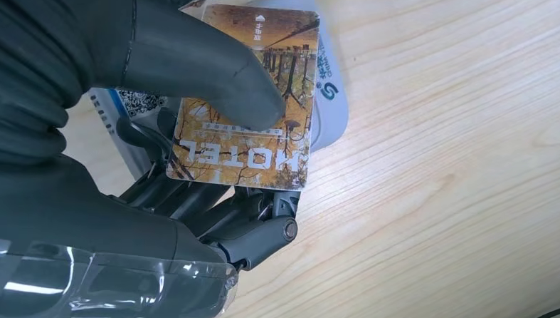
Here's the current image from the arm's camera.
### What is the true 3D distance from the surface at (366, 16) to the surface at (535, 4) in millimetres?
125

### Checking: how far is the surface at (188, 104) from my camera right now in millimetres?
124

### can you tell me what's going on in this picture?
a black robotic hand is holding a hotel card with an autumn tree design above a pale device on a light wood-look table.

### At what distance from the camera does the surface at (395, 269) appear in millimetres?
253

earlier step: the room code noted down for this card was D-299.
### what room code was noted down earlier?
the room code noted down earlier was D-299.

### What depth would a depth sensor at the camera report for the pale grey card reader located at (331, 95) in millimetres?
176

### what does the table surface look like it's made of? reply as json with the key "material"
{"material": "wood"}

